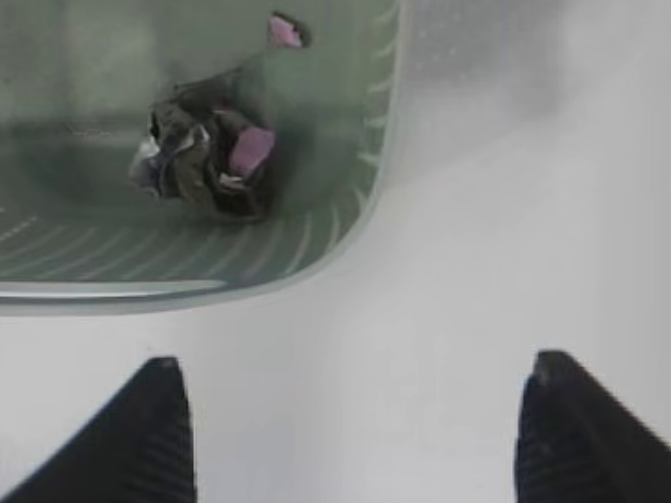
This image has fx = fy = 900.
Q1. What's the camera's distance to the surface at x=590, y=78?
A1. 28.3 cm

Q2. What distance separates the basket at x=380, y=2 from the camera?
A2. 27.5 cm

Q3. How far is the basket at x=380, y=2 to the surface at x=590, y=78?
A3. 7.1 cm

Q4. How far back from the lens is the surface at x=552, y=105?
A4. 28.5 cm

